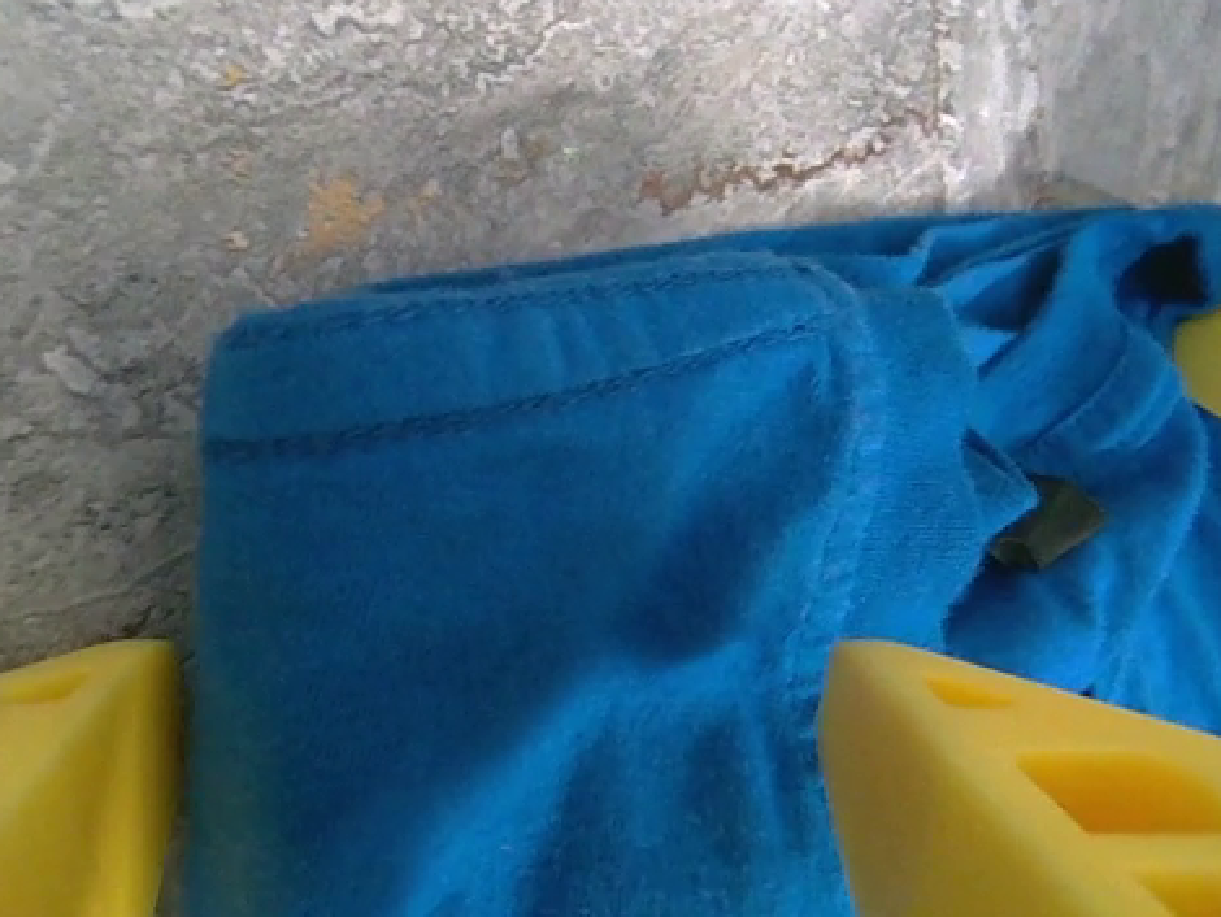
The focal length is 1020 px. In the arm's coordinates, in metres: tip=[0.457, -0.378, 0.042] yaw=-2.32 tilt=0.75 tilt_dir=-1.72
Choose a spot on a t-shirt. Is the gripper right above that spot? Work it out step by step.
T-shirt: pixel (528, 549)
Going straight down, the gripper lands at: (502, 699)
Gap right in the picture: about -0.002 m
Gap up in the picture: about 0.015 m
Picture right, in the arm's axes = (cos(yaw), sin(yaw)) = (cos(-2.32), sin(-2.32)) = (-0.681, -0.732)
Picture up, in the arm's axes = (-sin(yaw), cos(yaw)) = (0.732, -0.681)
Move = gap right * picture right + gap up * picture up = -0.002 * (-0.681, -0.732) + 0.015 * (0.732, -0.681) = (0.012, -0.009) m
Target = tip + move = (0.457, -0.378) + (0.012, -0.009) = (0.469, -0.387) m
Distance to move = sqrt(0.012^2 + (-0.009)^2) = 0.015 m
Lined up (within 0.02 m)? 0.015 < 0.02, so yes
